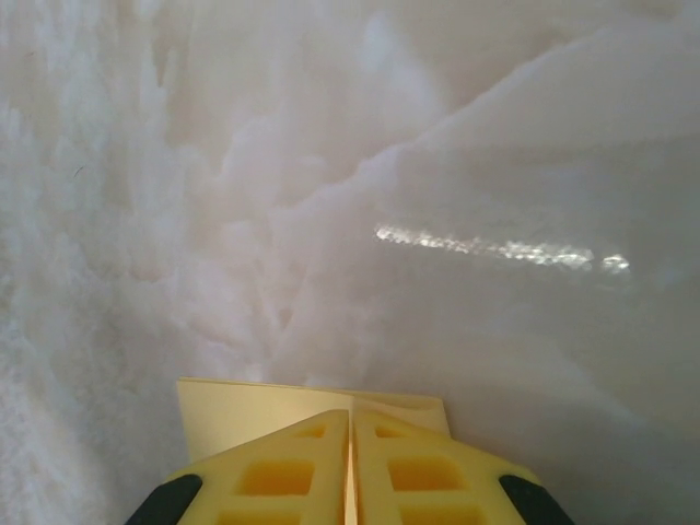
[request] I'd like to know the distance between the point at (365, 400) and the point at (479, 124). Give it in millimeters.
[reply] 59 mm
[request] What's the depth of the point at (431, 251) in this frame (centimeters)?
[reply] 7.9 cm
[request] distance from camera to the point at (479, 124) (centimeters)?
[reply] 7.1 cm
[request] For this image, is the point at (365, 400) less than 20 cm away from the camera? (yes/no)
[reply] Yes
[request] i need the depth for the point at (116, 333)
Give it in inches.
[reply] 6.3 in
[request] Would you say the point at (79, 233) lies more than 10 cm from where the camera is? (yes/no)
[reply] Yes
